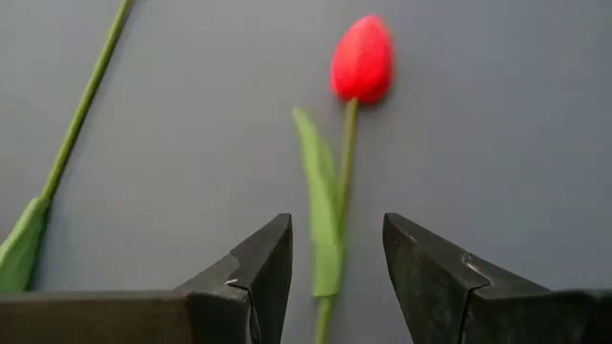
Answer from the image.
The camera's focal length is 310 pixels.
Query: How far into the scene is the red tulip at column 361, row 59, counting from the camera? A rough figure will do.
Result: About 6 inches
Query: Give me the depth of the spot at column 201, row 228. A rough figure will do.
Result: About 6 inches
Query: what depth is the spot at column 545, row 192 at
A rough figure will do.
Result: About 6 inches
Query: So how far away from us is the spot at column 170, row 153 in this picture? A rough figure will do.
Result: About 7 inches
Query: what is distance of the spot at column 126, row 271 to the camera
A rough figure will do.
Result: About 6 inches
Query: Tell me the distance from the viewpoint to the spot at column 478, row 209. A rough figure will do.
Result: About 6 inches
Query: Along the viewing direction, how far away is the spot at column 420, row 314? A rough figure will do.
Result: About 3 inches
